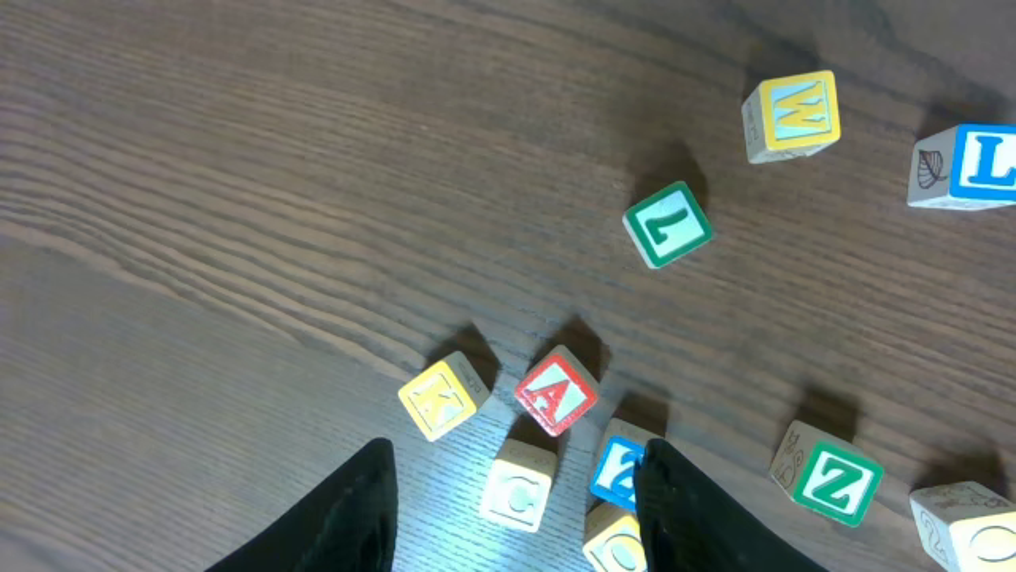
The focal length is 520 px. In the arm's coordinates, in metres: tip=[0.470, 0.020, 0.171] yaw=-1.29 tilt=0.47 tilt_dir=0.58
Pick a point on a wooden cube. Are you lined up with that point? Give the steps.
Wooden cube: at (516, 493)
Spot straight below the gripper: (556, 359)
Error right in the picture ~ -0.019 m
Error up in the picture ~ -0.064 m
Picture right, in the arm's axes = (cos(yaw), sin(yaw)) = (cos(-1.29), sin(-1.29)) = (0.277, -0.961)
Picture up, in the arm's axes = (-sin(yaw), cos(yaw)) = (0.961, 0.277)
Move = error right * picture right + error up * picture up = -0.019 * (0.277, -0.961) + (-0.064) * (0.961, 0.277) = (-0.067, 0.001) m
Target = tip + move = (0.470, 0.020) + (-0.067, 0.001) = (0.403, 0.021) m
Distance to move = sqrt((-0.067)**2 + 0.001**2) = 0.067 m
Lined up (within 0.02 m)? 0.067 >= 0.02, so no
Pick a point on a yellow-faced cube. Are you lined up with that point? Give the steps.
Yellow-faced cube: at (446, 394)
Spot straight below the gripper: (556, 359)
Error right in the picture ~ -0.053 m
Error up in the picture ~ -0.019 m
Picture right, in the arm's axes = (cos(yaw), sin(yaw)) = (cos(-1.29), sin(-1.29)) = (0.277, -0.961)
Picture up, in the arm's axes = (-sin(yaw), cos(yaw)) = (0.961, 0.277)
Move = error right * picture right + error up * picture up = -0.053 * (0.277, -0.961) + (-0.019) * (0.961, 0.277) = (-0.033, 0.046) m
Target = tip + move = (0.470, 0.020) + (-0.033, 0.046) = (0.437, 0.066) m
Distance to move = sqrt((-0.033)**2 + 0.046**2) = 0.057 m
Lined up (within 0.02 m)? 0.057 >= 0.02, so no
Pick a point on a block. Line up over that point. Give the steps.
Block: at (791, 108)
Spot straight below the gripper: (556, 359)
Error right in the picture ~ 0.100 m
Error up in the picture ~ 0.111 m
Picture right, in the arm's axes = (cos(yaw), sin(yaw)) = (cos(-1.29), sin(-1.29)) = (0.277, -0.961)
Picture up, in the arm's axes = (-sin(yaw), cos(yaw)) = (0.961, 0.277)
Move = error right * picture right + error up * picture up = 0.100 * (0.277, -0.961) + 0.111 * (0.961, 0.277) = (0.134, -0.065) m
Target = tip + move = (0.470, 0.020) + (0.134, -0.065) = (0.604, -0.045) m
Distance to move = sqrt(0.134**2 + (-0.065)**2) = 0.149 m
Lined up before the move (within 0.02 m)? 0.149 >= 0.02, so no
